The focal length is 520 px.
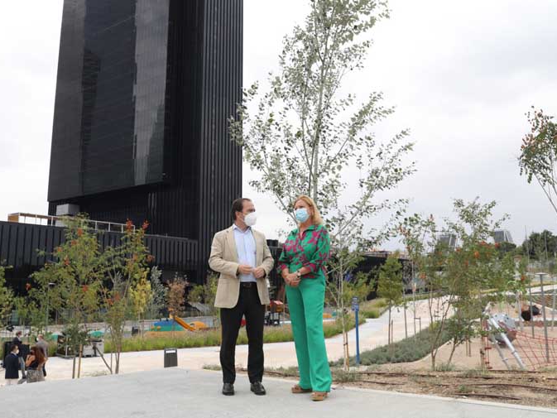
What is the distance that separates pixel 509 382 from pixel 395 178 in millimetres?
4206

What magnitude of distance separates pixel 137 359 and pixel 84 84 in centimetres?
5076

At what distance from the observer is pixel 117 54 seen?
190 ft

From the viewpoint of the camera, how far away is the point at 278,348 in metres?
21.0

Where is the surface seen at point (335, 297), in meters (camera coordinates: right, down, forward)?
(1.05, 1.63, 9.65)

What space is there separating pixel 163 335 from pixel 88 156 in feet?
129

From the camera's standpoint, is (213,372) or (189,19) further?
(189,19)

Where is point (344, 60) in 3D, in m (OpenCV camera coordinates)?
(1.04, -2.35, 8.29)

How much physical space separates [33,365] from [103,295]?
2.62 m

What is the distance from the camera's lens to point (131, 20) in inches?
2248

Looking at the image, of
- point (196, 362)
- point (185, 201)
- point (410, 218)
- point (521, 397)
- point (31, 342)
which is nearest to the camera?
point (521, 397)

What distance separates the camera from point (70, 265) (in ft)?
41.5

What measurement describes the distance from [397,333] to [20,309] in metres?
17.6

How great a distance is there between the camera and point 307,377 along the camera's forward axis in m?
4.52

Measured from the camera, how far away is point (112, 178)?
55.7m

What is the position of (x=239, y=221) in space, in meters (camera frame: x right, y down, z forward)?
(-0.37, 0.12, 4.91)

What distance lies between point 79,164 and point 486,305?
183 ft

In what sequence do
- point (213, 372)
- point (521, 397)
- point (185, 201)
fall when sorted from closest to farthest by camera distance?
point (521, 397) < point (213, 372) < point (185, 201)

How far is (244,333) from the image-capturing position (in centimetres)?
2416

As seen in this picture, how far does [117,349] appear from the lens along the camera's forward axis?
41.5 feet

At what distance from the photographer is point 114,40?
5843 centimetres

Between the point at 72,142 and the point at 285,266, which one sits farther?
the point at 72,142

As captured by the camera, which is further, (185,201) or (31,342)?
(185,201)
